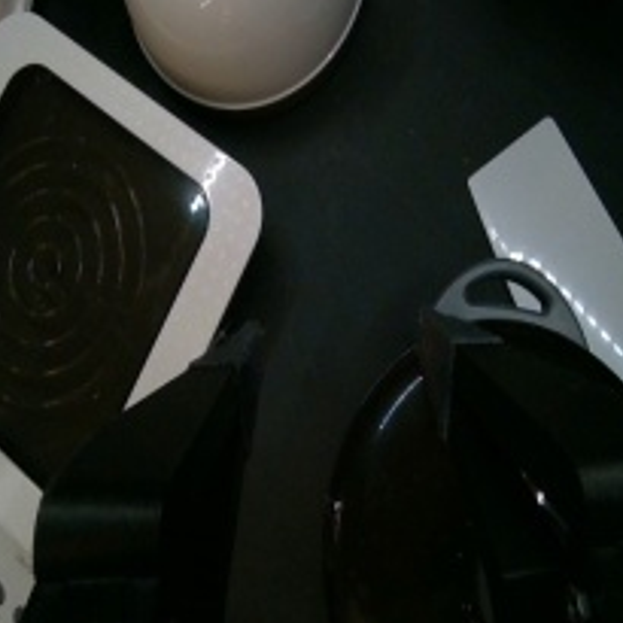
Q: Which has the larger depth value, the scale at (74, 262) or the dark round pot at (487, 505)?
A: The scale
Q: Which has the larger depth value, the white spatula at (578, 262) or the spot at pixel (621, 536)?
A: The white spatula at (578, 262)
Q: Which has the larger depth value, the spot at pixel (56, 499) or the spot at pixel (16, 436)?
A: The spot at pixel (16, 436)
